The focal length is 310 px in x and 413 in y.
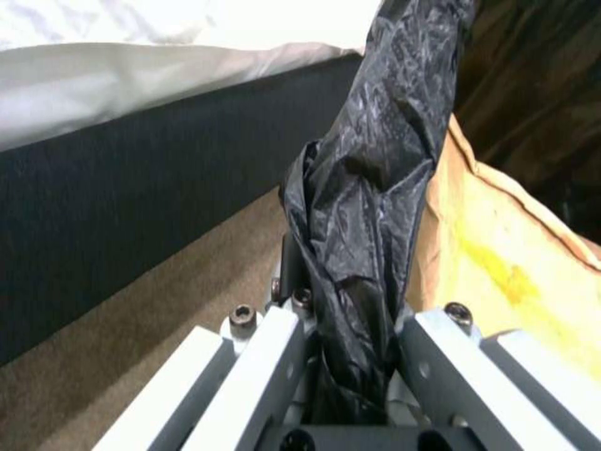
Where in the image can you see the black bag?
(364, 206)

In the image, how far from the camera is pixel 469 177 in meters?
0.15

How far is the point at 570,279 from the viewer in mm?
143

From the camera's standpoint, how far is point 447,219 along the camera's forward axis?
0.14 metres

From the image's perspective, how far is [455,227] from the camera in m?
0.14

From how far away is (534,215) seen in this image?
0.15 m

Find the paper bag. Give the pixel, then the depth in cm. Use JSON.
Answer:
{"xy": [501, 244], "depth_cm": 14.5}

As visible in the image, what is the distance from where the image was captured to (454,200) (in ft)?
0.47

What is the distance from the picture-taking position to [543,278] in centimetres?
14.2
